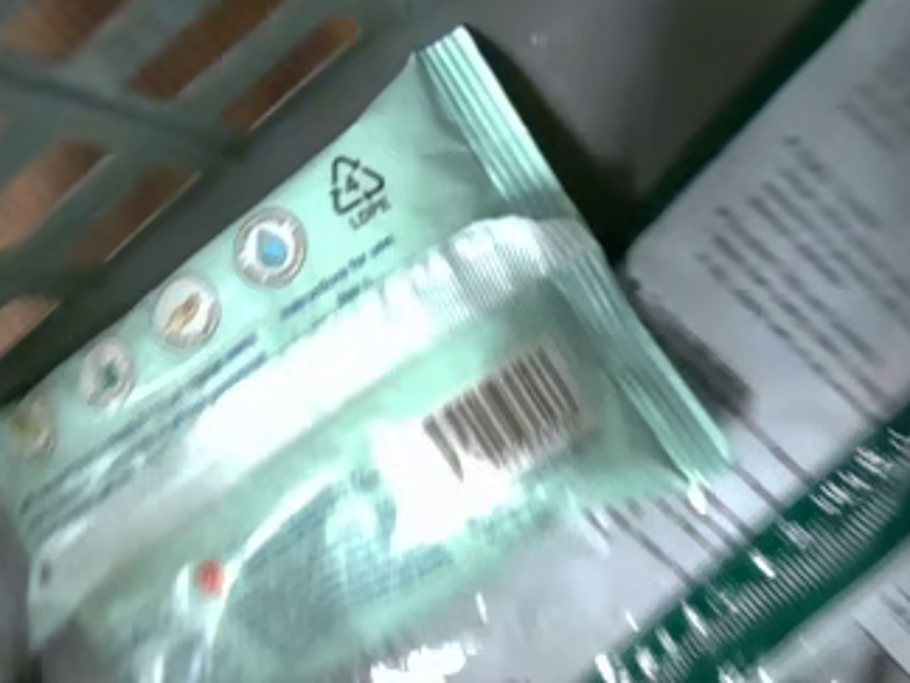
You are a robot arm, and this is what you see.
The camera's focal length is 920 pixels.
Prompt: The small barcode at 512,420 length?
A: 24 mm
B: 12 mm
Response: A

Prompt: Tell me if the small barcode at 512,420 would slide into a 30 mm opening without touching the sides.
A: Yes
B: No
Response: A

Prompt: Could you tell me the width of the pale green wipes pack at 383,389?
A: 149 mm
B: 77 mm
C: 291 mm
Response: B

Prompt: At what distance from the camera does the pale green wipes pack at 383,389 appear?
A: 331 mm
B: 158 mm
C: 1462 mm
D: 696 mm
Response: B

